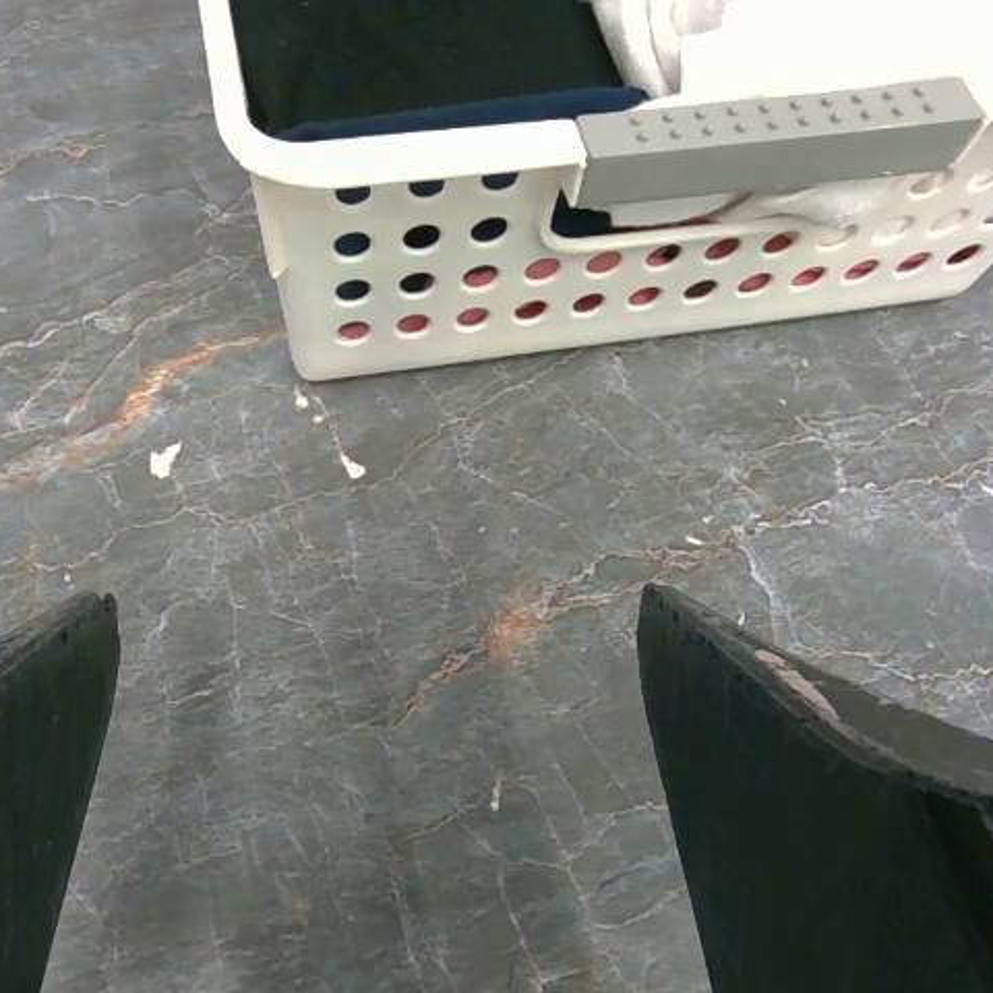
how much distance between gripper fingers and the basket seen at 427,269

8.5 centimeters

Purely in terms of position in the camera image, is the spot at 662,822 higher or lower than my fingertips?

lower

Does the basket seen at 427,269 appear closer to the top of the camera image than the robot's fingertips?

yes

